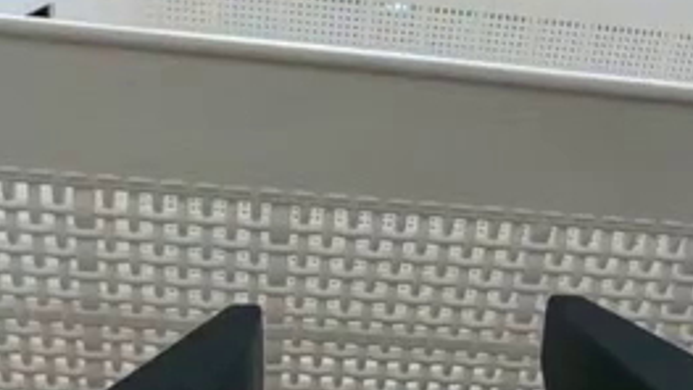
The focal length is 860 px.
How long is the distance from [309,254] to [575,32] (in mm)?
331

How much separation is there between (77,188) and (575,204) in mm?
83

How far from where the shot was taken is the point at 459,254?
148 mm

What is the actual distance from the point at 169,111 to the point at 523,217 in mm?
61

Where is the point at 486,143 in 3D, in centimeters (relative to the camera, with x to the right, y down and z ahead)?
(2.3, -0.8, 13.9)

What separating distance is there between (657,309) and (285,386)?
6.9 cm

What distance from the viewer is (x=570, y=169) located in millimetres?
142

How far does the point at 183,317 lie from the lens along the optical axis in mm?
151

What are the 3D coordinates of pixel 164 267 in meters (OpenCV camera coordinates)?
(-0.031, 0.012, 0.146)

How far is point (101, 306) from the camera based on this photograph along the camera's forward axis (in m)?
0.149

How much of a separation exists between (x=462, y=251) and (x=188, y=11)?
0.297m

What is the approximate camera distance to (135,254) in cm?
14.5

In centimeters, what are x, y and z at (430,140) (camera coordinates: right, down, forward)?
(1.4, -0.9, 13.9)

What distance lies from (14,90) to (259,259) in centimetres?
4.8

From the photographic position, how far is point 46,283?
5.75 inches

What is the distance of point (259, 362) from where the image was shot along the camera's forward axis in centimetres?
9.5

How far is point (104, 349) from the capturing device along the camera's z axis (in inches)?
6.01

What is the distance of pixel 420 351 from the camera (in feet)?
0.514
